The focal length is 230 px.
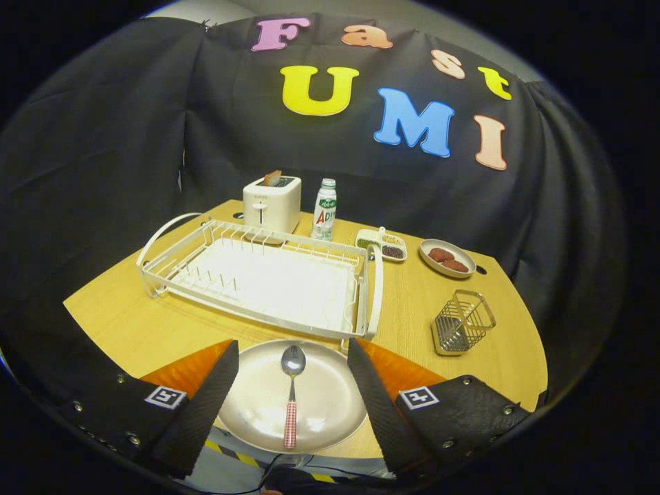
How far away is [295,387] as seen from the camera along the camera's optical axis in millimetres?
229

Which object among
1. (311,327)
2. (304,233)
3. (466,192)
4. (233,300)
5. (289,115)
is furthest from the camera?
(466,192)

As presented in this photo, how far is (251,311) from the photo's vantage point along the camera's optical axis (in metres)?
0.28

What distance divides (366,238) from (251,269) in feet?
1.25

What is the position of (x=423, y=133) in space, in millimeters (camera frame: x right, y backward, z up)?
(419, -792, 557)

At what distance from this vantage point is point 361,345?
0.13 m

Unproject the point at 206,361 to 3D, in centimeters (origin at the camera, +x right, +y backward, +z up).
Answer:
(-6.4, -9.3, -7.1)

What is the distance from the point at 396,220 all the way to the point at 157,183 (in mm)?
1030

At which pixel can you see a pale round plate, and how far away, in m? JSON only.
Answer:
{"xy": [265, 405], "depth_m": 0.197}

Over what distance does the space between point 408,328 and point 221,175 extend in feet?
3.05

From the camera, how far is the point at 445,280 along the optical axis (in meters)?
0.55

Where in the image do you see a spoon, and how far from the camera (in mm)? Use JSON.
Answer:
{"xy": [291, 394], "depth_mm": 217}

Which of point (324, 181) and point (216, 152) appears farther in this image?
point (216, 152)

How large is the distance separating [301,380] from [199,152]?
100.1 centimetres

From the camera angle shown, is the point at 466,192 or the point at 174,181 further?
the point at 466,192

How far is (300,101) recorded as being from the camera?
0.73 m

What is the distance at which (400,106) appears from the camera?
0.74 metres

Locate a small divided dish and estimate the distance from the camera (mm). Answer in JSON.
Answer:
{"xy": [385, 242], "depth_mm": 692}

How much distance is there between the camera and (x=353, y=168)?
2.876 feet

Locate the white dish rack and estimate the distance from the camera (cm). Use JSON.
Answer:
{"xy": [258, 275], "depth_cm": 43.7}

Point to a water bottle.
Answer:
(325,209)

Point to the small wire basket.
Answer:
(462, 322)

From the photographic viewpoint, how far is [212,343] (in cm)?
26.7
